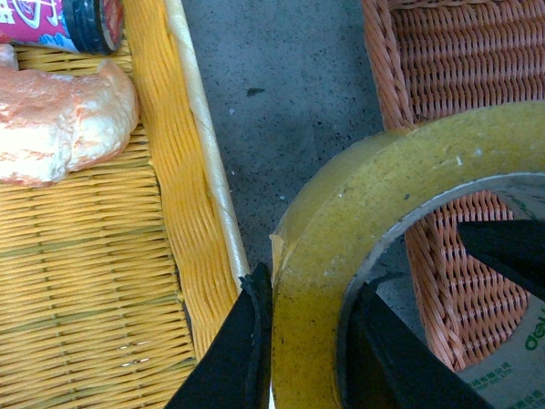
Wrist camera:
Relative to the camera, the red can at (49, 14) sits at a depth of 191 mm.
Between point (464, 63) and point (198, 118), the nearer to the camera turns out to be point (198, 118).
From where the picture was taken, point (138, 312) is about 225 mm away.
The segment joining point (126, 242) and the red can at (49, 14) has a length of 133 mm.
